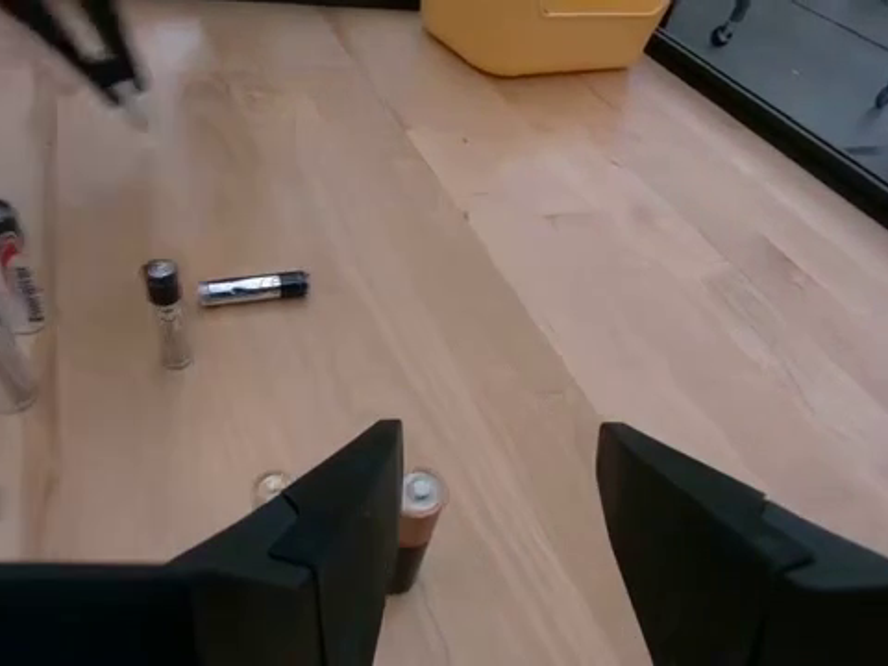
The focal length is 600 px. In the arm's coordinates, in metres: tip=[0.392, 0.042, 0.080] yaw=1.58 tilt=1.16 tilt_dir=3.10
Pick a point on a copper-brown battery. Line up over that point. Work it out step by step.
Copper-brown battery: at (426, 491)
Spot straight below the gripper: (445, 626)
Gap right in the image ≈ -0.011 m
Gap up in the image ≈ 0.013 m
Image right, in the arm's axes = (cos(yaw), sin(yaw)) = (cos(1.58), sin(1.58)) = (-0.009, 1.000)
Image up, in the arm's axes = (-sin(yaw), cos(yaw)) = (-1.000, -0.009)
Move = gap right × image right + gap up × image up = -0.011 × (-0.009, 1.000) + 0.013 × (-1.000, -0.009) = (-0.013, -0.011) m
Target = tip + move = (0.392, 0.042) + (-0.013, -0.011) = (0.379, 0.031) m
Distance to move = √((-0.013)² + (-0.011)²) = 0.017 m
Lined up before moving (within 0.02 m)? 0.017 < 0.02, so yes
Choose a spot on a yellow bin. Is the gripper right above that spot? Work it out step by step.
Yellow bin: at (520, 37)
Spot straight below the gripper: (445, 626)
Gap right in the image ≈ 0.049 m
Gap up in the image ≈ 0.397 m
Image right, in the arm's axes = (cos(yaw), sin(yaw)) = (cos(1.58), sin(1.58)) = (-0.009, 1.000)
Image up, in the arm's axes = (-sin(yaw), cos(yaw)) = (-1.000, -0.009)
Move = gap right × image right + gap up × image up = 0.049 × (-0.009, 1.000) + 0.397 × (-1.000, -0.009) = (-0.397, 0.045) m
Target = tip + move = (0.392, 0.042) + (-0.397, 0.045) = (-0.005, 0.087) m
Distance to move = √((-0.397)² + 0.045²) = 0.400 m
Lined up (within 0.02 m)? 0.400 ≥ 0.02, so no
